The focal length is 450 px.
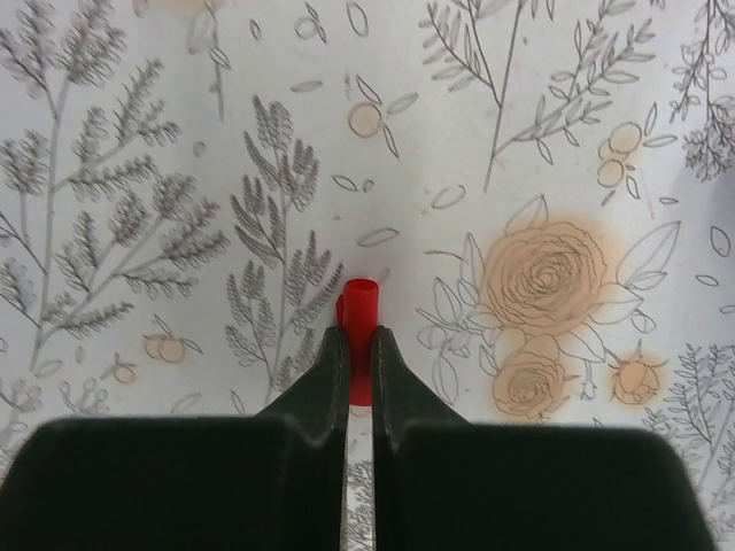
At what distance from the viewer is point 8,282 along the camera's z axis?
14.3cm

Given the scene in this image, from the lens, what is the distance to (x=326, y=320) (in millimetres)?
151

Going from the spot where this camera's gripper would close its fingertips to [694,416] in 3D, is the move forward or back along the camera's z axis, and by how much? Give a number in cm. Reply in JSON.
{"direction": "forward", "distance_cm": 2.0}

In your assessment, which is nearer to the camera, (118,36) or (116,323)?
(118,36)

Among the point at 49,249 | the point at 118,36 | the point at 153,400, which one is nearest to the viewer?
the point at 118,36

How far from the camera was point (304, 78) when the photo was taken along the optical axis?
124 mm

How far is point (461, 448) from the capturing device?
0.033 meters

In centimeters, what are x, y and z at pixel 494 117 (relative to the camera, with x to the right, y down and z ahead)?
(3.6, -4.7, 12.9)

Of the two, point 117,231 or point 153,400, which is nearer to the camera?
point 117,231

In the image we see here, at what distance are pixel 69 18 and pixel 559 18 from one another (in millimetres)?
130

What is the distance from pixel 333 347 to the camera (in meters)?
0.123

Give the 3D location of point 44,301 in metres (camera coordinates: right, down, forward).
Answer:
(-0.106, 0.007, 0.145)

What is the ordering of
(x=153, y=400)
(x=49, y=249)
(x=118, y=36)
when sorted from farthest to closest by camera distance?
(x=153, y=400) → (x=49, y=249) → (x=118, y=36)

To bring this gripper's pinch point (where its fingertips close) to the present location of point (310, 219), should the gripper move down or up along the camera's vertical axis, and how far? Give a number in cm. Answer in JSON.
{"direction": "up", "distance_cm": 3.8}

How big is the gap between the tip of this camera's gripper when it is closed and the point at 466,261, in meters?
0.042

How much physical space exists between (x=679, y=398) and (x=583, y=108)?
11.5 cm

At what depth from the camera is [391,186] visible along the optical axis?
135 mm

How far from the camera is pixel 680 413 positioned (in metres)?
0.169

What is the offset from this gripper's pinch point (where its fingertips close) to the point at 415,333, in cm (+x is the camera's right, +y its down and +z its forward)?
(1.7, -0.1, 0.4)

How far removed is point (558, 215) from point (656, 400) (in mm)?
85

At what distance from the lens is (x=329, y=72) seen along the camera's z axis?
0.406 ft

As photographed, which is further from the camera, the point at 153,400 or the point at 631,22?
the point at 153,400

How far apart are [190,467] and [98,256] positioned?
13.2cm

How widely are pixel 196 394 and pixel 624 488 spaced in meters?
0.153

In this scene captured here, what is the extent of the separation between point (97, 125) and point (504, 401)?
15.9cm

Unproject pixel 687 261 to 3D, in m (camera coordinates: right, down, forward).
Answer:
(0.105, -0.006, 0.147)

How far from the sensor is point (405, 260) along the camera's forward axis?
14.4cm
